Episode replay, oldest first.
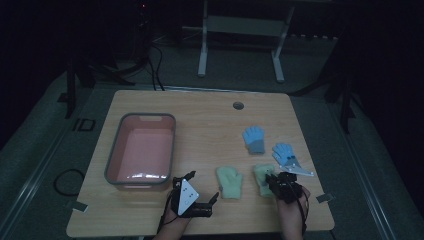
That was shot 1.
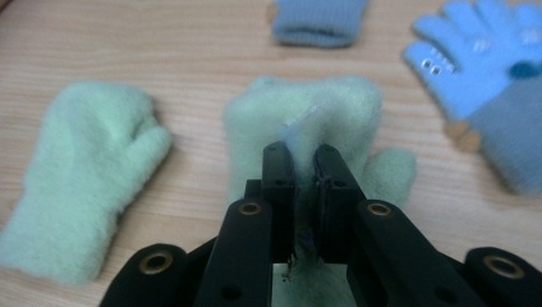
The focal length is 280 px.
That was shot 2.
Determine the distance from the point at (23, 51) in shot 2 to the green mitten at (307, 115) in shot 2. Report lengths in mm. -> 278 millimeters
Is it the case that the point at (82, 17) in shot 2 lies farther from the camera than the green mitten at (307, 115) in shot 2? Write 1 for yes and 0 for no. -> 1
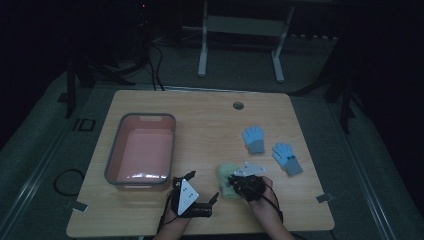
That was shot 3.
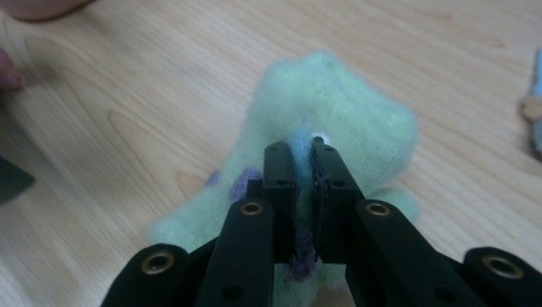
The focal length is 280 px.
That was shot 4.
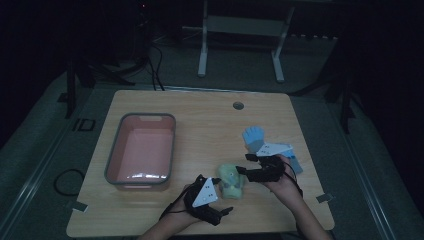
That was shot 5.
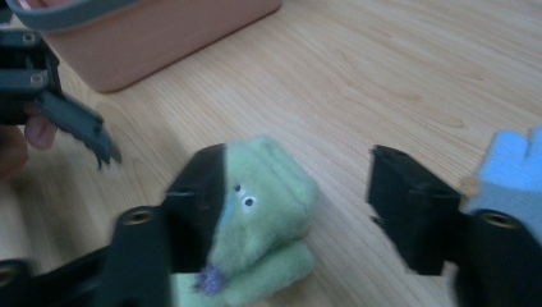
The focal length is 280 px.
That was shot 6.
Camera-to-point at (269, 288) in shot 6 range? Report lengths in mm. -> 156 millimeters
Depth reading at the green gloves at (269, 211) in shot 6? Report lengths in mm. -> 153 millimeters
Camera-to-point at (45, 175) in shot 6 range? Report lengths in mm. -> 227 millimeters
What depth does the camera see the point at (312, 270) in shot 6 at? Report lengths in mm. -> 173 millimeters
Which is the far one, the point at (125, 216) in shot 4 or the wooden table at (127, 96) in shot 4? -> The wooden table at (127, 96) in shot 4
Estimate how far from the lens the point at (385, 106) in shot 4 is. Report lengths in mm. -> 95 millimeters
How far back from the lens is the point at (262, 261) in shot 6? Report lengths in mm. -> 160 millimeters
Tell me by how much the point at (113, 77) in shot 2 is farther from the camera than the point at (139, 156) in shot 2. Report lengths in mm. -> 57 millimeters
